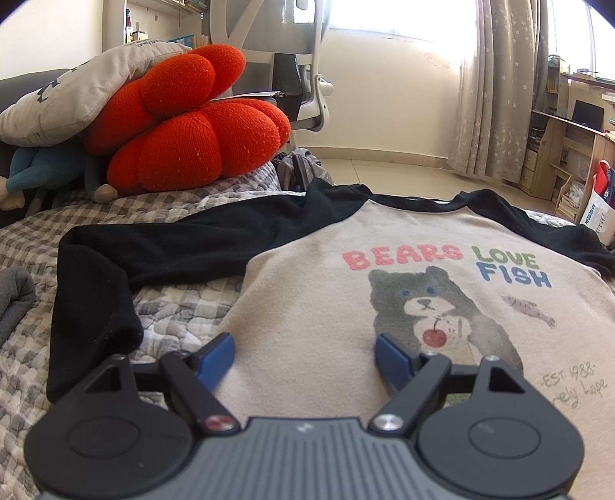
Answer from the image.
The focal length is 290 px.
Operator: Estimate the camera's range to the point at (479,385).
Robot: ~71 mm
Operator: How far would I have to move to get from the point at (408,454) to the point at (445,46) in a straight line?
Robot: ~2512 mm
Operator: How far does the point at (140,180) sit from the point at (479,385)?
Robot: ~464 mm
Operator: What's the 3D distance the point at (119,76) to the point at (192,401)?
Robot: ~525 mm
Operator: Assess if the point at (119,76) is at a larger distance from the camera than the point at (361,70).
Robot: nope
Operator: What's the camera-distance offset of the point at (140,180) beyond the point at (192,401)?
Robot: ~308 mm
